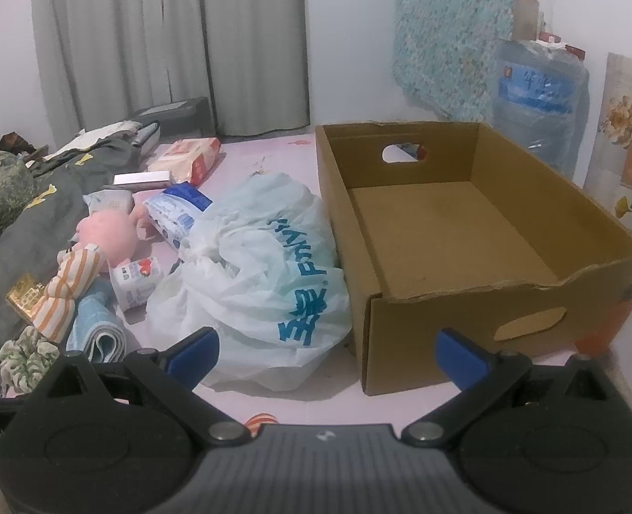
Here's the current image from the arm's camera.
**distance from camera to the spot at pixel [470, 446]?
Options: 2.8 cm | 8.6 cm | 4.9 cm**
4.9 cm

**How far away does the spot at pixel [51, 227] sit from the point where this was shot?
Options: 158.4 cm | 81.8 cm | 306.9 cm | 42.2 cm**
42.2 cm

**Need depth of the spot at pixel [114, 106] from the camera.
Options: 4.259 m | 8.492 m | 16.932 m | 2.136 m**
2.136 m

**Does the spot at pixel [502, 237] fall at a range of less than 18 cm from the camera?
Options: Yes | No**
No

